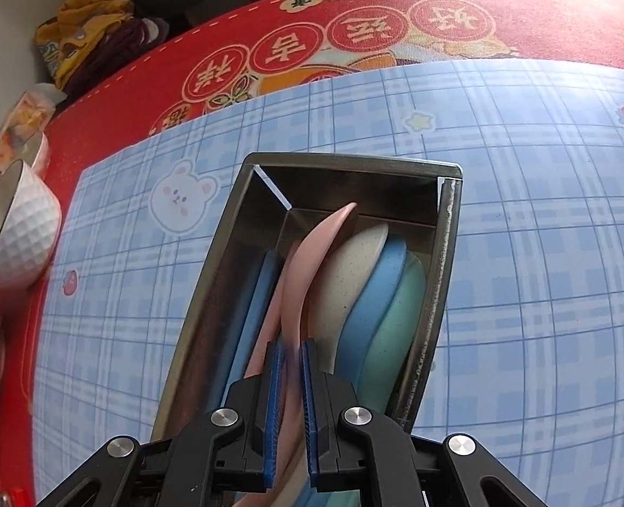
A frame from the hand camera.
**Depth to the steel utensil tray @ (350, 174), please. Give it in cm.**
13.3cm.

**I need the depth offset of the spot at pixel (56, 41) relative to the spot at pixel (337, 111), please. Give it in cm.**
29.8cm.

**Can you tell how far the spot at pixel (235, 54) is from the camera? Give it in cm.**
27.1cm.

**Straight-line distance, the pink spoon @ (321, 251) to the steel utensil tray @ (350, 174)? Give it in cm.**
3.5cm.

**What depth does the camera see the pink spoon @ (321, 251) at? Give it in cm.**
12.3cm.

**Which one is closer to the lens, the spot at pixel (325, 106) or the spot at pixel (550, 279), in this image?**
The spot at pixel (550, 279).

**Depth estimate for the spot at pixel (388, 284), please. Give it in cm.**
11.9cm.

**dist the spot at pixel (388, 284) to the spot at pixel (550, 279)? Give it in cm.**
8.1cm.

